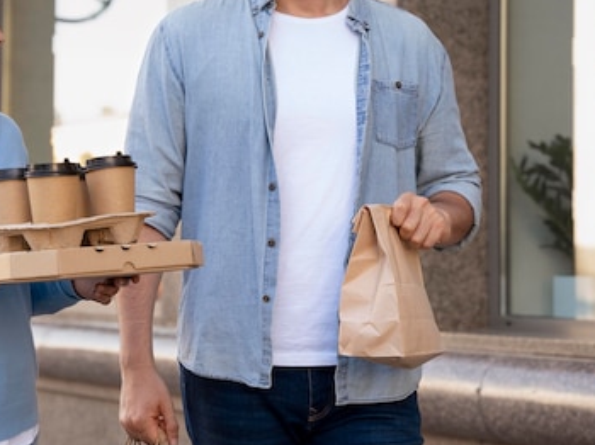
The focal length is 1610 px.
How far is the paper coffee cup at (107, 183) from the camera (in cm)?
276.6
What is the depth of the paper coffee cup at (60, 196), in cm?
271.7
